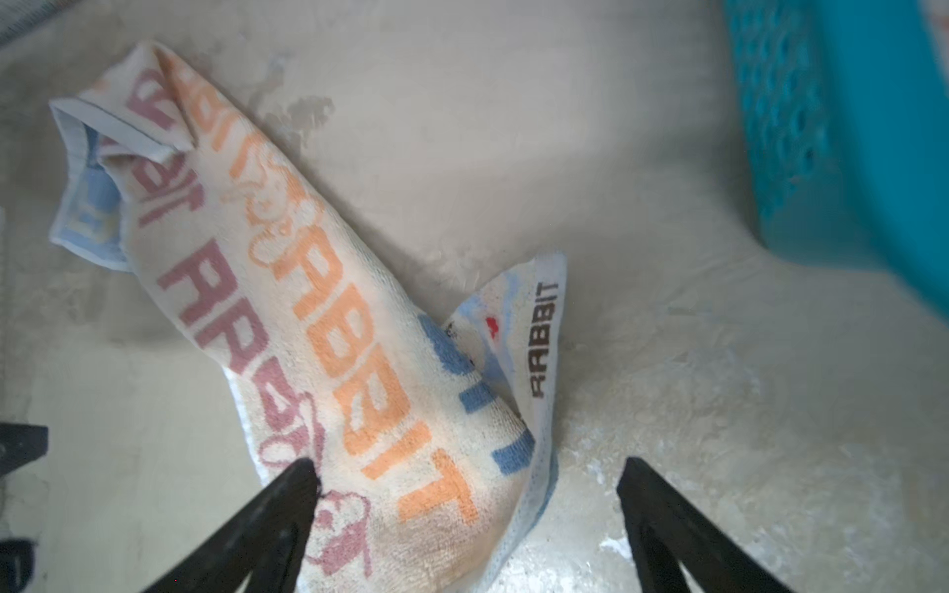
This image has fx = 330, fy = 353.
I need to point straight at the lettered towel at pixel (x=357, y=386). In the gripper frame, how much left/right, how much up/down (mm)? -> 58 left, then 35 down
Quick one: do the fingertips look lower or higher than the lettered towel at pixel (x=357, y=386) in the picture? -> lower
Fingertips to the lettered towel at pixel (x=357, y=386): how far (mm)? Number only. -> 103
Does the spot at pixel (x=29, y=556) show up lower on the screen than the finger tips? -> yes
